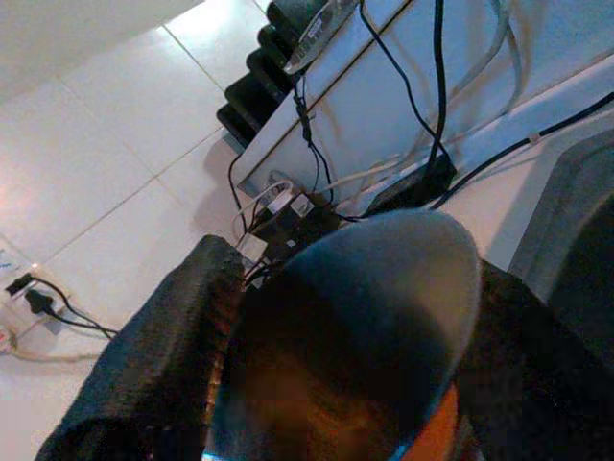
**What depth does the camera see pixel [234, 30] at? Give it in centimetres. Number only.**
95.5

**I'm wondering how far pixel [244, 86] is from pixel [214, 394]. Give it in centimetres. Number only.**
74.2

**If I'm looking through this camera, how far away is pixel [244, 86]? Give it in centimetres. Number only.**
73.7

